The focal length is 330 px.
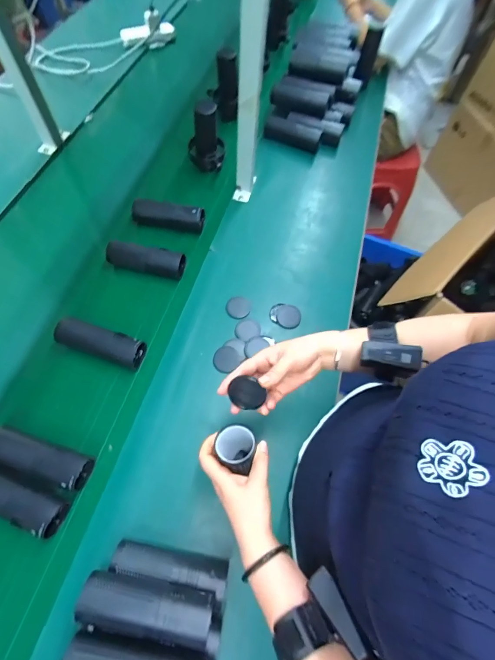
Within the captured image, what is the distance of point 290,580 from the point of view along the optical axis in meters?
0.34

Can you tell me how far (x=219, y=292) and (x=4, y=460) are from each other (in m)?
0.47

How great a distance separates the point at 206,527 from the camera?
535 millimetres

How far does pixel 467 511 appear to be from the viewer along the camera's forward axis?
7.68 inches

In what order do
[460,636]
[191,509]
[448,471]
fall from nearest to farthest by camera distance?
1. [460,636]
2. [448,471]
3. [191,509]

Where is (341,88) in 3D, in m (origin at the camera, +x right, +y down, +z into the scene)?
(0.294, -0.752, 1.041)

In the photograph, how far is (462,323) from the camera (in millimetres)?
423

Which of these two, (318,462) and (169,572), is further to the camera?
(169,572)

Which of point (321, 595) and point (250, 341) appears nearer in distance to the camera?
point (321, 595)

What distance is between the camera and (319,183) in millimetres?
923

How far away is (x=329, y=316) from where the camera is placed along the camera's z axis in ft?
2.38

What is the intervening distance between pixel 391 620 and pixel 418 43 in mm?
1692

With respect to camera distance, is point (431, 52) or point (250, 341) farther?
point (431, 52)

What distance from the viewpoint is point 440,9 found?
1200 millimetres

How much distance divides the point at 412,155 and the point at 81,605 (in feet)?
6.01

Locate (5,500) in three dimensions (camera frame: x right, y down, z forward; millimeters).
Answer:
(-362, 255, 501)

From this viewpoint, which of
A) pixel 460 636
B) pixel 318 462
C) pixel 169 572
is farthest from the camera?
pixel 169 572

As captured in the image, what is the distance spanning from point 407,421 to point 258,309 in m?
0.49

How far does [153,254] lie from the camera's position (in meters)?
0.71

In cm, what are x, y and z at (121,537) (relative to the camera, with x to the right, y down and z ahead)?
(-19.6, 32.2, 51.9)

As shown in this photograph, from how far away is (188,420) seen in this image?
0.61 m

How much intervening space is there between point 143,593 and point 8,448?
30.2 centimetres

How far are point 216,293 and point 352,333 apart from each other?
341 mm
